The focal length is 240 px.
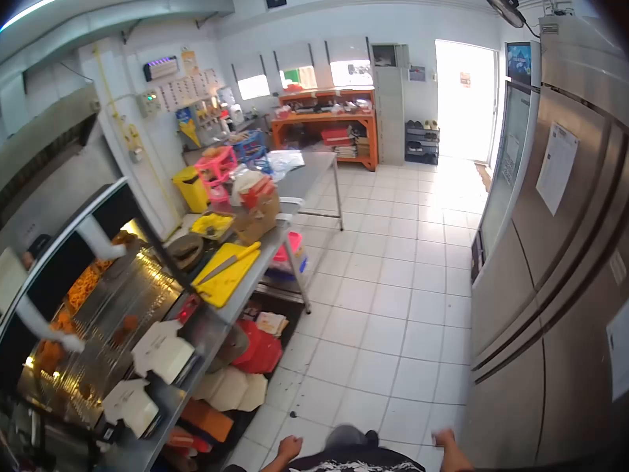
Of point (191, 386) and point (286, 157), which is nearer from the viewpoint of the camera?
point (191, 386)

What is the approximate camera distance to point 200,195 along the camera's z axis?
303.1 centimetres

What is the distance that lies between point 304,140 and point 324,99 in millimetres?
736

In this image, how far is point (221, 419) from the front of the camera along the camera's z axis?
1033mm

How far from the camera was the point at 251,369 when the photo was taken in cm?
120.3

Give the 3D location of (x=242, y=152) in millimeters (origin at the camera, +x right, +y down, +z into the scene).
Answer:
(-531, -627, 1667)

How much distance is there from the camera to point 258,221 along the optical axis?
118.8cm

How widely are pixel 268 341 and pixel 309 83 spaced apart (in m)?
5.533

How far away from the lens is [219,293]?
1.011 metres

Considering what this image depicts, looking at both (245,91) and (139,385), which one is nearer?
(139,385)

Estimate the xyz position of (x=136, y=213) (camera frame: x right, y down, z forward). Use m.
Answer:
(-2.414, -0.324, 2.617)

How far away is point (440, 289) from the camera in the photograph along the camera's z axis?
182.0cm

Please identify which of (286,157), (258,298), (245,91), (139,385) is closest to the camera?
(139,385)

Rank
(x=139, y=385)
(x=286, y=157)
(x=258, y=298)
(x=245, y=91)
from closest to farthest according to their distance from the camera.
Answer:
(x=139, y=385), (x=258, y=298), (x=286, y=157), (x=245, y=91)

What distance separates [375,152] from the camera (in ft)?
10.647

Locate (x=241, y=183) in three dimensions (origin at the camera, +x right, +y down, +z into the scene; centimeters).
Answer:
(-45.3, -33.2, 144.1)

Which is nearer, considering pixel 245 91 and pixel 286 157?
pixel 286 157

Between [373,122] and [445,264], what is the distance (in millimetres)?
2085

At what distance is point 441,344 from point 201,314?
1567 millimetres

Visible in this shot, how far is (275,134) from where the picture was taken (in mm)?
3756

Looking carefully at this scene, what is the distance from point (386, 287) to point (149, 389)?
1858 mm

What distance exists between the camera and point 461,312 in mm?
1598

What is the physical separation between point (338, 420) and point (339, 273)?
1.237m
